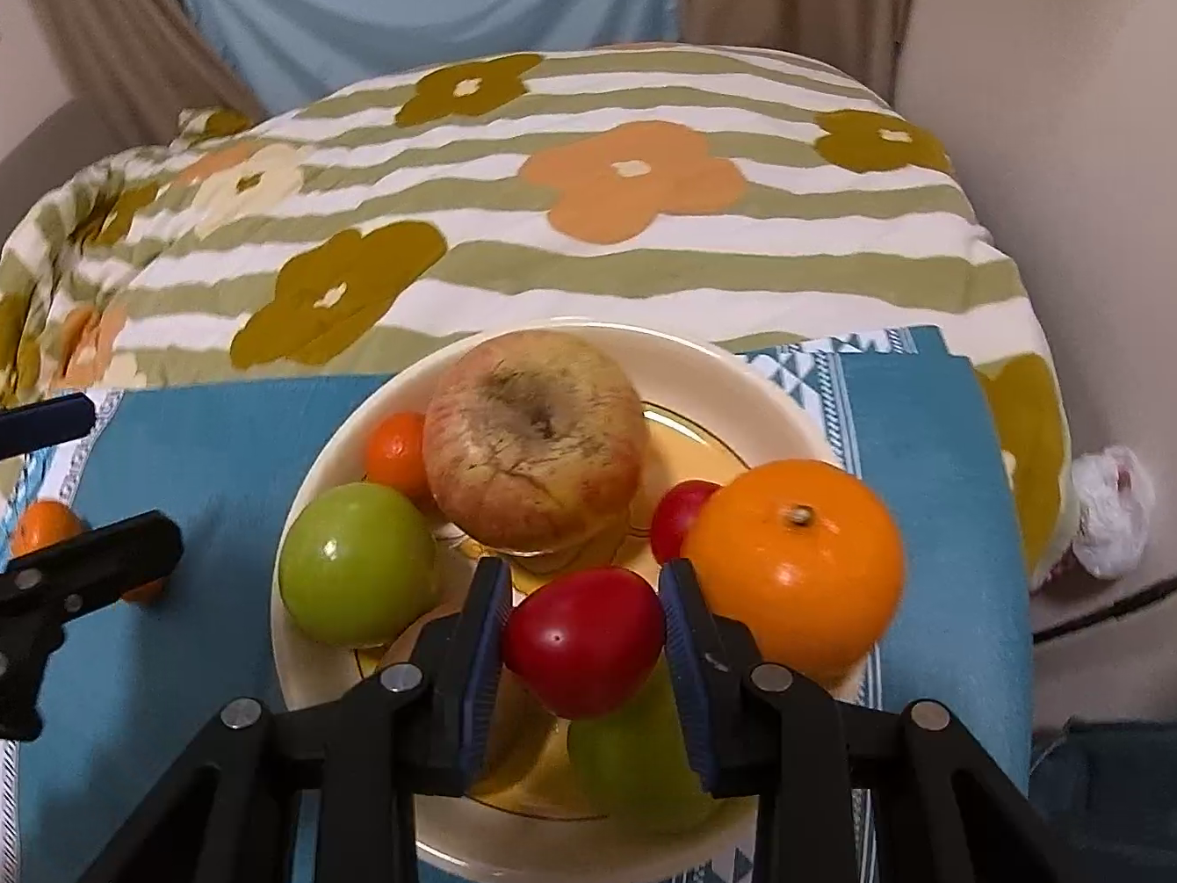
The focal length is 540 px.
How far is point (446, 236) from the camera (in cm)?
59.8
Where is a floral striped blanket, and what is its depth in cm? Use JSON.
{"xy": [743, 199], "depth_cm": 58.7}
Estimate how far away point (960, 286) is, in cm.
45.7
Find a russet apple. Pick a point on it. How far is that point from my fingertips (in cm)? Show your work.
Where the fingertips would meet: pixel (585, 589), depth ≈ 12.9 cm
Russet apple: pixel (533, 429), depth ≈ 15.0 cm
Forward = object depth - fingertip depth = 15.0 - 12.9 = 2.1 cm
Right of the fingertips ≈ -1.4 cm
Down from the fingertips ≈ -4.0 cm
Distance = sqrt(forward^2 + right^2 + down^2) = sqrt(2.1^2 + (-1.4)^2 + (-4.0)^2) = 4.7 cm
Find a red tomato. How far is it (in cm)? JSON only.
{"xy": [581, 643], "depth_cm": 9.4}
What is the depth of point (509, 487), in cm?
14.5
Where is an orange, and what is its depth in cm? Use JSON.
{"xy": [791, 552], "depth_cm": 11.5}
